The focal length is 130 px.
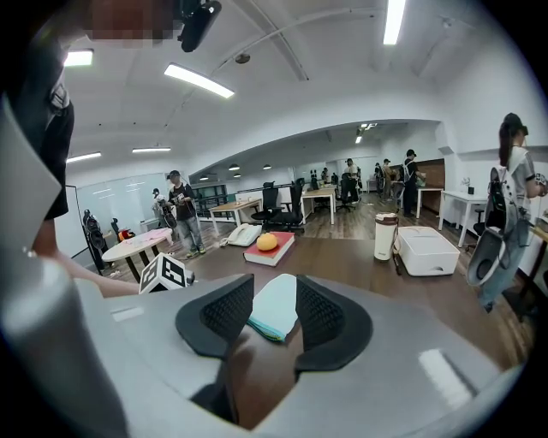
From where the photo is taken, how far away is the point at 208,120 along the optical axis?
319.5 centimetres

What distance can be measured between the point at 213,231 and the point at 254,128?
10.294ft

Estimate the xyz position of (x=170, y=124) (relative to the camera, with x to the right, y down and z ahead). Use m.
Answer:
(-3.052, -2.669, 2.720)

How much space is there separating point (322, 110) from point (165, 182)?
5.856 metres

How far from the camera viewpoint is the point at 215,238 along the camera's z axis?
3.128 meters

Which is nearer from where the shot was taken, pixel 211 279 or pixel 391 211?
pixel 211 279

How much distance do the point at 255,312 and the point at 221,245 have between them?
0.611m

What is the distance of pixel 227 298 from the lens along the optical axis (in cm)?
7.4

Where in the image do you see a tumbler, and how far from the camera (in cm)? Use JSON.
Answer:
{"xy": [387, 236], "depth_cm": 38.0}

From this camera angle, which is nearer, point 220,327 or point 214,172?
point 220,327

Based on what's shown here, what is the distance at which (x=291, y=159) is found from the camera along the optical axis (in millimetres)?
5425

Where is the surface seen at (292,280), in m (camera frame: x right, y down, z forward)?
(0.058, 0.210, 0.382)

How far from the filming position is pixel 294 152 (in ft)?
17.521

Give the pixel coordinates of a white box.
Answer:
(427, 250)

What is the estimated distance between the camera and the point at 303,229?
271.0cm

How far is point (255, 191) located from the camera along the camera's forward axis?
332.0cm

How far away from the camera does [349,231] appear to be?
7.659ft

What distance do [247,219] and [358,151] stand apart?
17.423 ft

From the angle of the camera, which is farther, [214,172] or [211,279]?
[214,172]
